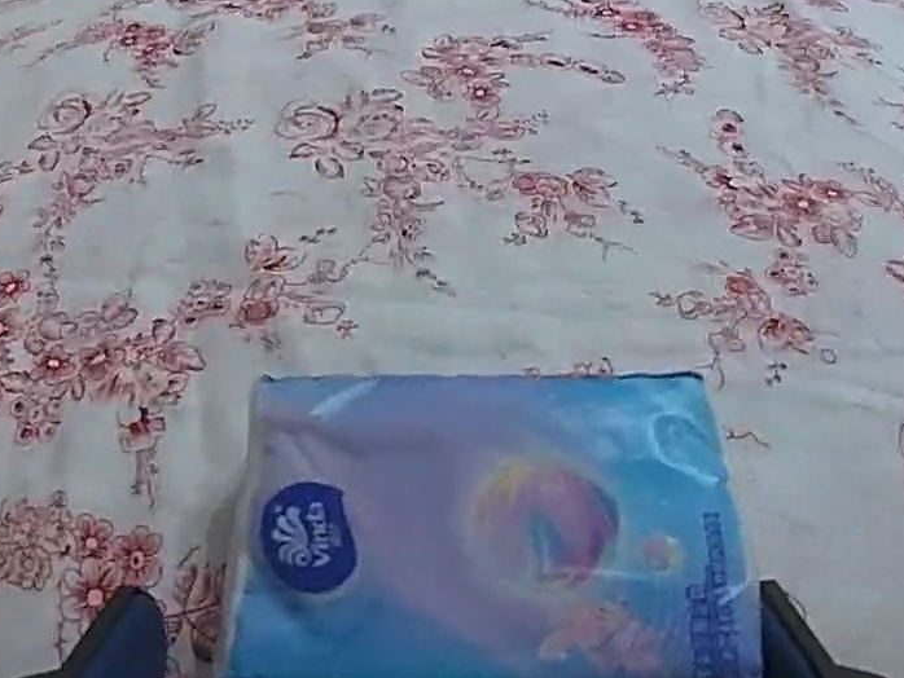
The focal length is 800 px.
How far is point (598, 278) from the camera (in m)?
0.163
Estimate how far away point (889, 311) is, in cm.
16.0
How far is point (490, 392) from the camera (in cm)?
11.6
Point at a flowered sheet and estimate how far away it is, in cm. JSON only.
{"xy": [328, 172], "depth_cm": 18.4}
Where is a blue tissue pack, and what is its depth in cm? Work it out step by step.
Position in the image: (483, 550)
Opposite edges: (232, 553), (743, 547)
Apparent span = √((743 − 232)² + (553 − 547)²) = 511 px
Actual span ≈ 6.8 cm
Depth = focal length × actual span / apparent span = 800 × 6.8 / 511 = 10.6 cm
